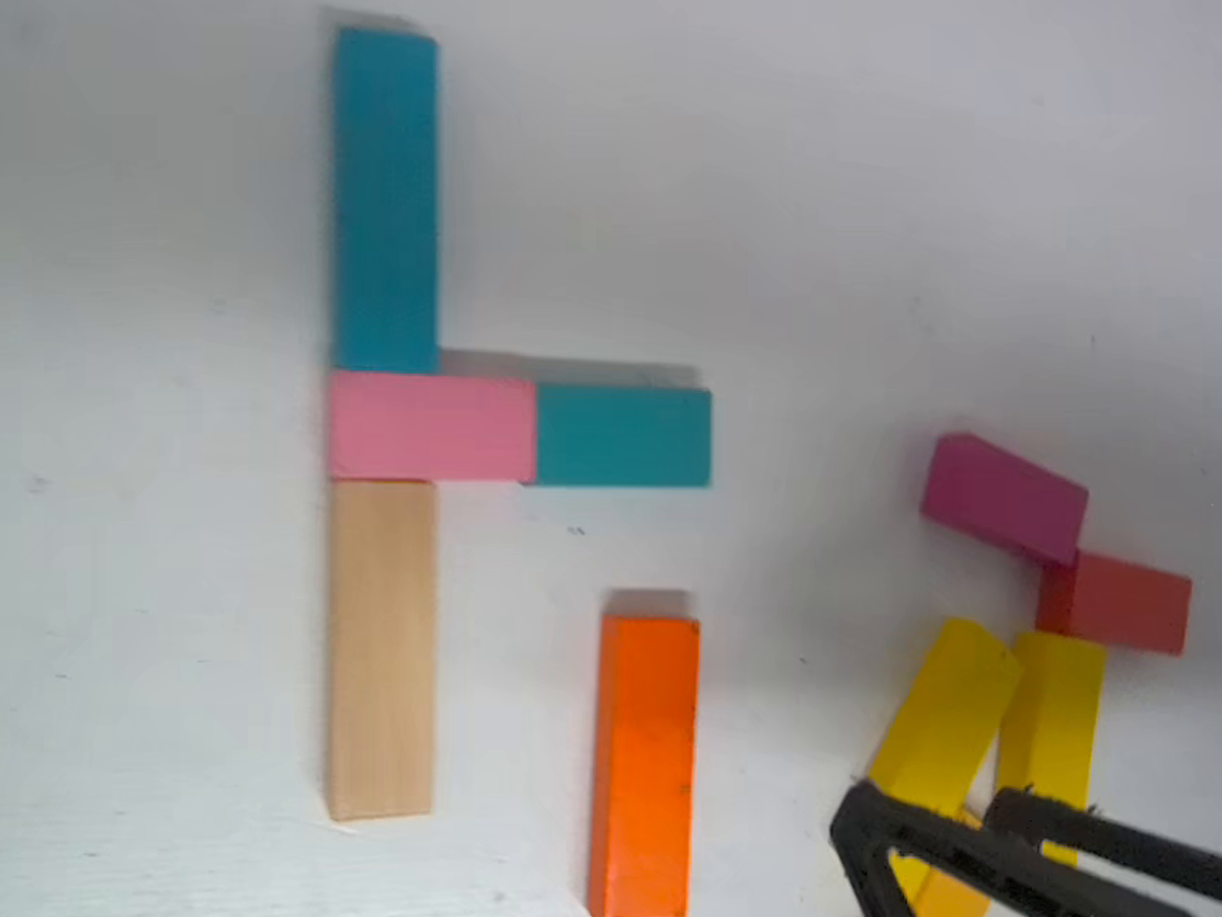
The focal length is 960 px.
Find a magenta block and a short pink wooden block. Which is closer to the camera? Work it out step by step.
Magenta block: at (989, 497), depth ≈ 33.7 cm
Short pink wooden block: at (412, 426), depth ≈ 27.1 cm
Comparison: 27.1 < 33.7
Closer: short pink wooden block
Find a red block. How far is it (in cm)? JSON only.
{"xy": [1121, 603], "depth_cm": 35.6}
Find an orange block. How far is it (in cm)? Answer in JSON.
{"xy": [649, 657], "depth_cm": 29.6}
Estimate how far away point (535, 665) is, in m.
0.298
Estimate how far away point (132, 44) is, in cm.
26.1
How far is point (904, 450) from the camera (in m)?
0.342
